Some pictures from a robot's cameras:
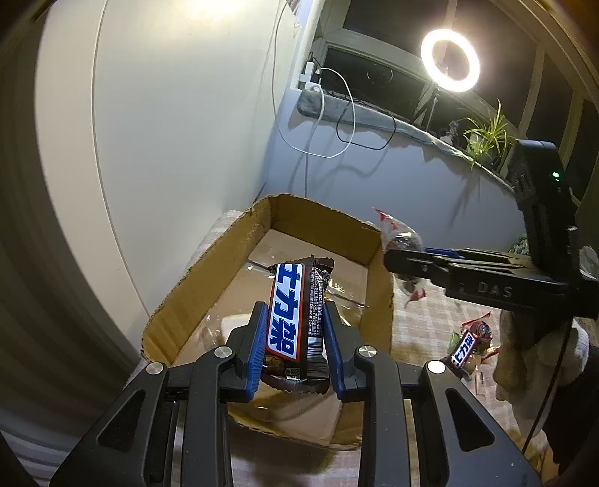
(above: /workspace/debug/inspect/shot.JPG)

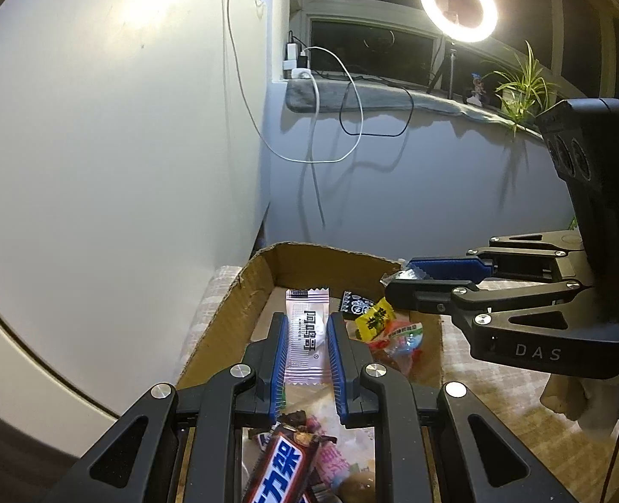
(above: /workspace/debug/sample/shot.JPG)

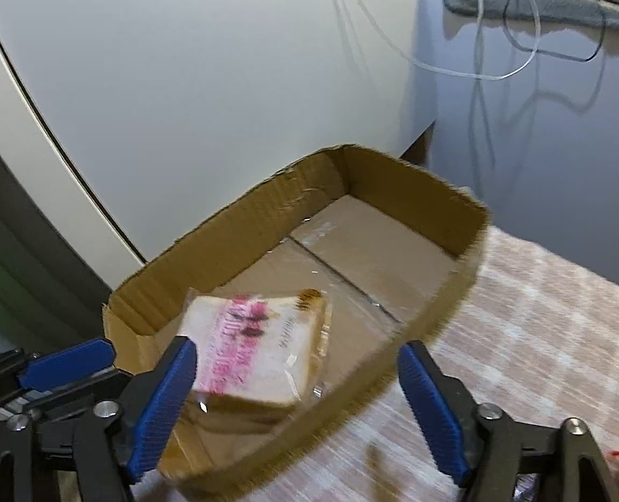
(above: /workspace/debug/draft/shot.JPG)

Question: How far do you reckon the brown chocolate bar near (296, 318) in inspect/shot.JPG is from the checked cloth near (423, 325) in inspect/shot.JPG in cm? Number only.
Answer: 23.8

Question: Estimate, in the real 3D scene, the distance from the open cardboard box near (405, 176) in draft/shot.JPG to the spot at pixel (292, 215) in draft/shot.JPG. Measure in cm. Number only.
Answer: 10.9

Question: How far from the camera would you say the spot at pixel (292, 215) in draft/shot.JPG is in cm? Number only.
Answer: 30.5

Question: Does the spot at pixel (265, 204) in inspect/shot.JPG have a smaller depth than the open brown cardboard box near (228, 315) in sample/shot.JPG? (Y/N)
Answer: N

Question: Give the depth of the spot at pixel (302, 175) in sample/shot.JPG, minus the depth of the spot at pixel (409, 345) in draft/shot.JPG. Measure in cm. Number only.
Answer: 55.5

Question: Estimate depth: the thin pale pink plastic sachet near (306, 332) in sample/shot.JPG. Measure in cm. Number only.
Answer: 11.6

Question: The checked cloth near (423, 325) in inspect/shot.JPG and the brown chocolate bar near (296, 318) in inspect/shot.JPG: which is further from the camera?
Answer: checked cloth

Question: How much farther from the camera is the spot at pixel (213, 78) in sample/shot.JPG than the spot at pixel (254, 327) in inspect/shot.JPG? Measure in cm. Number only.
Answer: 15.6

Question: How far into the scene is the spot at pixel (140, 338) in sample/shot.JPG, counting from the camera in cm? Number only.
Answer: 16.9

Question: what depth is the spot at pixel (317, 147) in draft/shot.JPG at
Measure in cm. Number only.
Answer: 40.9

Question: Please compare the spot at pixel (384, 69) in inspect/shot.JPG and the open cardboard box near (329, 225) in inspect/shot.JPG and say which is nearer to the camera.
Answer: open cardboard box near (329, 225) in inspect/shot.JPG

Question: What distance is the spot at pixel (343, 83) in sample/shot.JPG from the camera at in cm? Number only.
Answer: 50.6

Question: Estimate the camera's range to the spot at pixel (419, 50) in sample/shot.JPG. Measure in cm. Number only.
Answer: 97.1

